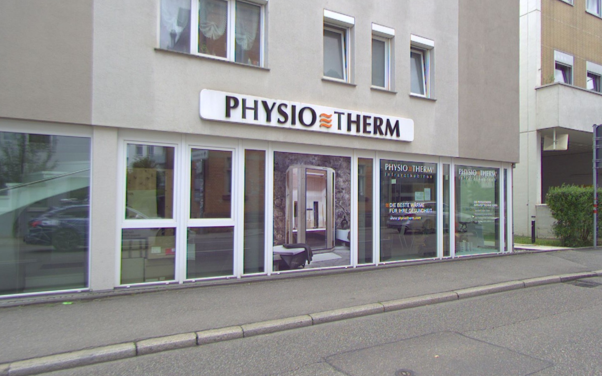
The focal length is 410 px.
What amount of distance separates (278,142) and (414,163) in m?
3.67

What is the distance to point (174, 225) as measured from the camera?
7259mm

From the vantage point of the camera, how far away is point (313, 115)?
824 cm

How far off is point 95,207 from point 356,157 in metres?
5.27

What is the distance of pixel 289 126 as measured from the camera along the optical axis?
8151 millimetres

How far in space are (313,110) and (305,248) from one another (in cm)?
275

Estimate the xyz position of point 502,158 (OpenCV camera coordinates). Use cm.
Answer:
(575, -81, 1141)

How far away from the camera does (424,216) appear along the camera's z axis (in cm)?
1255

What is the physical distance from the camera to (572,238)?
1270 cm

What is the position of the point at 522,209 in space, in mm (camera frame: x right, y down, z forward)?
(8982, 816, 16185)

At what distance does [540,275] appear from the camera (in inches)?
312

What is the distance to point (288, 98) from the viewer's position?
8.12m

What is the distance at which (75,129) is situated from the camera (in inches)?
261

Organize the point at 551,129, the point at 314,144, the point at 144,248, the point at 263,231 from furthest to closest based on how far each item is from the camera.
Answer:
the point at 551,129 > the point at 314,144 > the point at 263,231 > the point at 144,248

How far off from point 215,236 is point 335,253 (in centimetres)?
392

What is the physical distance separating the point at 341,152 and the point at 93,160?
479 cm

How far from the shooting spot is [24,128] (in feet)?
20.6

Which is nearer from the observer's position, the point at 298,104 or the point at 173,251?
the point at 173,251

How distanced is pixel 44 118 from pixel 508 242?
11502mm

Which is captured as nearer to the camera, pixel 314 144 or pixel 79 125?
pixel 79 125

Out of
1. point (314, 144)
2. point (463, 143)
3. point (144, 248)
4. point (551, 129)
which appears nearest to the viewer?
point (144, 248)

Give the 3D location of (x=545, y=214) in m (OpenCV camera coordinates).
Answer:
(9.38, 0.97, 15.32)
